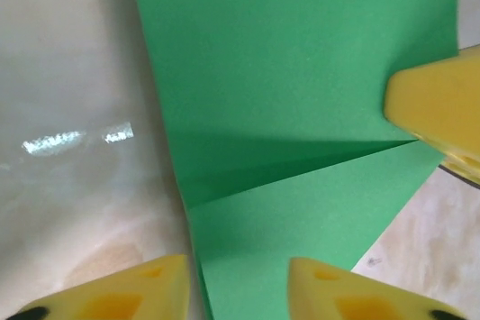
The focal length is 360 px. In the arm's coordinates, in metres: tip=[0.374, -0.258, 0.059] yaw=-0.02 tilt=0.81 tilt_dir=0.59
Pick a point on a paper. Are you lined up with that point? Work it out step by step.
Paper: at (294, 32)
Going straight down, the gripper lands at: (161, 237)
Gap right in the picture ≈ 0.037 m
Gap up in the picture ≈ 0.073 m
Picture right, in the arm's axes = (cos(yaw), sin(yaw)) = (cos(-0.02), sin(-0.02)) = (1.000, -0.020)
Picture up, in the arm's axes = (-sin(yaw), cos(yaw)) = (0.020, 1.000)
Move = gap right × picture right + gap up × picture up = 0.037 × (1.000, -0.020) + 0.073 × (0.020, 1.000) = (0.038, 0.072) m
Target = tip + move = (0.374, -0.258) + (0.038, 0.072) = (0.412, -0.186) m
Distance to move = √(0.038² + 0.072²) = 0.081 m
Lined up (within 0.02 m)? 0.081 ≥ 0.02, so no
